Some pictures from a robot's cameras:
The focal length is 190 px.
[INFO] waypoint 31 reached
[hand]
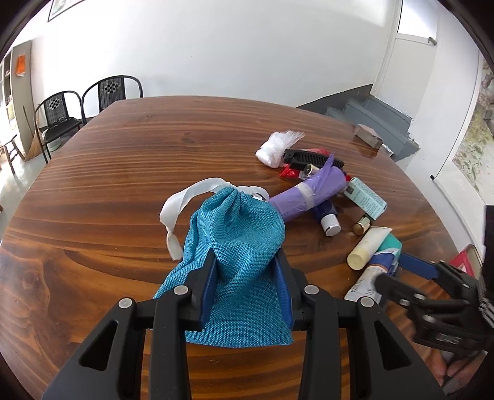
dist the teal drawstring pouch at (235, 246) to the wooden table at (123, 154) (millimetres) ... 274
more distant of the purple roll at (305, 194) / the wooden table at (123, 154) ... wooden table
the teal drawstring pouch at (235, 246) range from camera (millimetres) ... 112
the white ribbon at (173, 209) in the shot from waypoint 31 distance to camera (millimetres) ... 134
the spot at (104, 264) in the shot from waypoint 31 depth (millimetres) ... 140
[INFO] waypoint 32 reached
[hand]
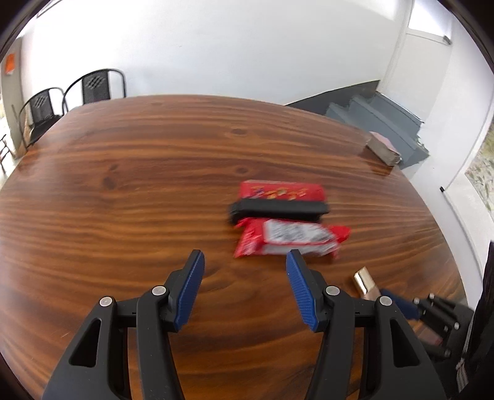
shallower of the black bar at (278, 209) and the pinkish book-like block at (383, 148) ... black bar
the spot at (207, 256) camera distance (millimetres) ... 157
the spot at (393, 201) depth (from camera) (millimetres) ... 281
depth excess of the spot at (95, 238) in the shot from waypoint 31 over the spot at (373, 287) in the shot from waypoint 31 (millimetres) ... 21
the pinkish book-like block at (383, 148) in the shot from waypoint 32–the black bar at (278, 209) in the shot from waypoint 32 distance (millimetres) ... 434
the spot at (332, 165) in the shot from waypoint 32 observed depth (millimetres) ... 305
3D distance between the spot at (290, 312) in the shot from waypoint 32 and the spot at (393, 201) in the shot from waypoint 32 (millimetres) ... 305
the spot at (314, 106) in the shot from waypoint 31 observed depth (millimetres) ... 1667
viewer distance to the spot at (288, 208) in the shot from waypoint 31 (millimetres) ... 195
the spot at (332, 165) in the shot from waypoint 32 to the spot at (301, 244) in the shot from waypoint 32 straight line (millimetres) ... 214
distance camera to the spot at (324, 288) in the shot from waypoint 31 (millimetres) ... 165
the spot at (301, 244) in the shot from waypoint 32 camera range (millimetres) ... 153
